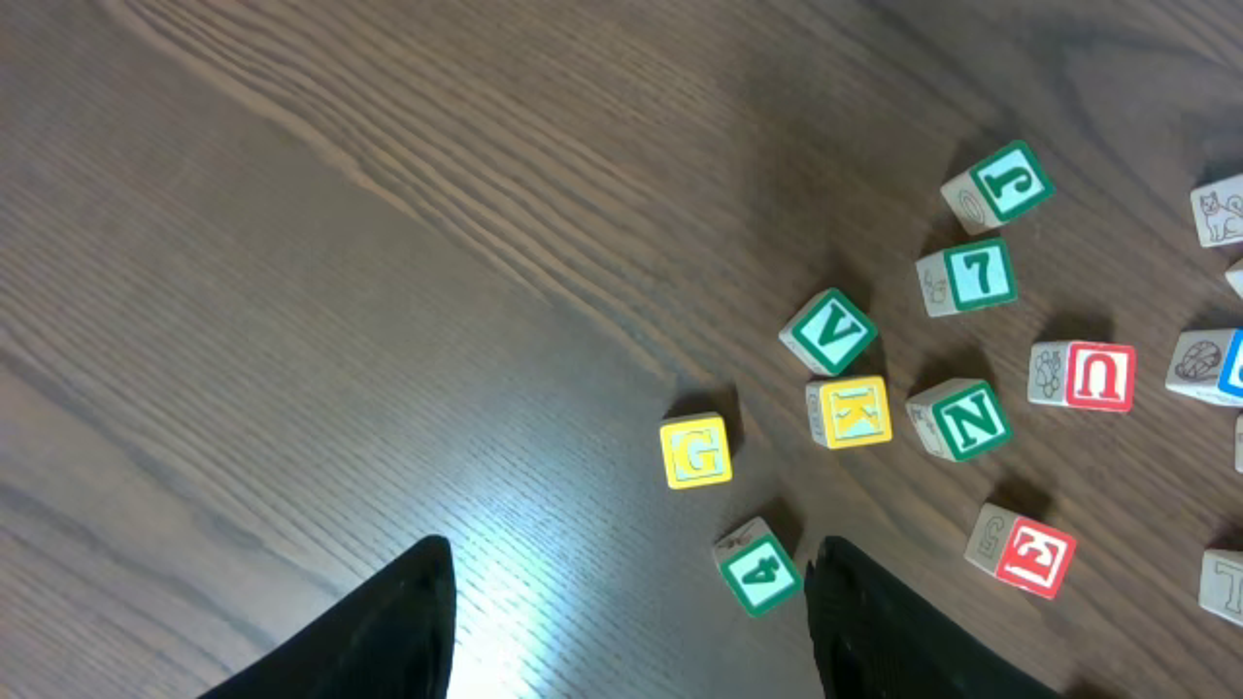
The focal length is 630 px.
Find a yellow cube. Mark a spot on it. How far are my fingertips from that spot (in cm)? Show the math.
Where the fingertips would meet: pixel (618, 573), depth ≈ 9.5 cm
Yellow cube: pixel (696, 466), depth ≈ 29.4 cm
Ahead = object depth - fingertip depth = 29.4 - 9.5 = 19.9 cm
Right of the fingertips ≈ 3.4 cm
Down from the fingertips ≈ 2.0 cm
Distance = √(ahead² + right² + down²) = √(19.9² + 3.4² + 2.0²) = 20.3 cm
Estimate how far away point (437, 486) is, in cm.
33.0
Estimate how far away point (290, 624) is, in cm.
33.2
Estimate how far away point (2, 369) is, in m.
0.343
